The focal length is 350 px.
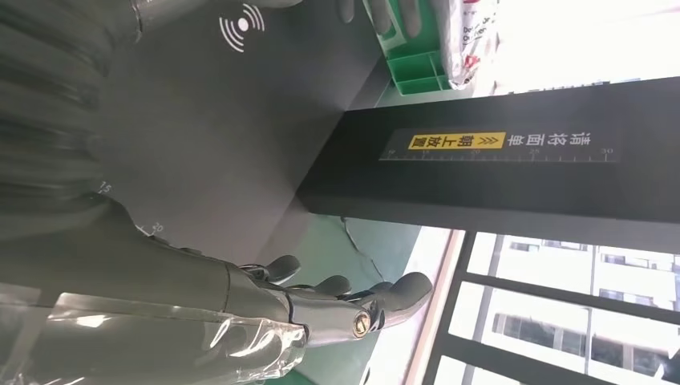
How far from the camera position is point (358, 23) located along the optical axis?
466 millimetres

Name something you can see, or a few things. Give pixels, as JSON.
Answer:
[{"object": "scanner post", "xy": [513, 172]}]

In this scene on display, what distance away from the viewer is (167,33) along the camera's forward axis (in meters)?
0.267

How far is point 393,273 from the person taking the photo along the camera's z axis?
25.81 inches

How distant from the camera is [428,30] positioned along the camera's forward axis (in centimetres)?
51.8
